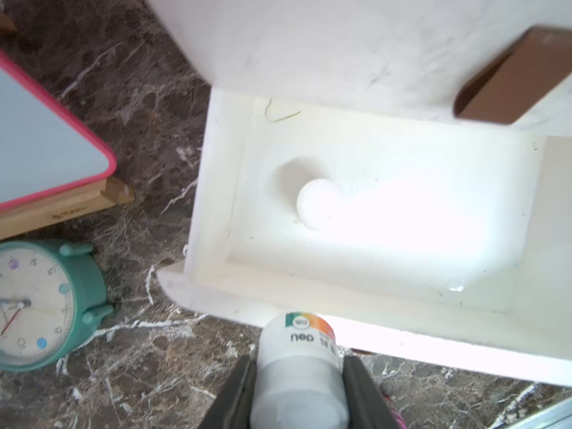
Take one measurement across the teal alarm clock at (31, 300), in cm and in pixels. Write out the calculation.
Real span ≈ 12.0 cm
Endpoints: (11, 241), (52, 362)
Span in the image = sqrt((52 - 11)^2 + (362 - 241)^2) = 128 px
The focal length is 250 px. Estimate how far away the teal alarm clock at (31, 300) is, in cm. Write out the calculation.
Distance = focal length * real span / span in the image = 250 * 12.0 / 128 = 23.4 cm
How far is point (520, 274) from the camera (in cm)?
19.4
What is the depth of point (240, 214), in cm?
19.7
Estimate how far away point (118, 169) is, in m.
0.29
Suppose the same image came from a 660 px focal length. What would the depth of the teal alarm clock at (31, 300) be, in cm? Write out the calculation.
Distance = focal length * real span / span in the image = 660 * 12.0 / 128 = 61.9 cm
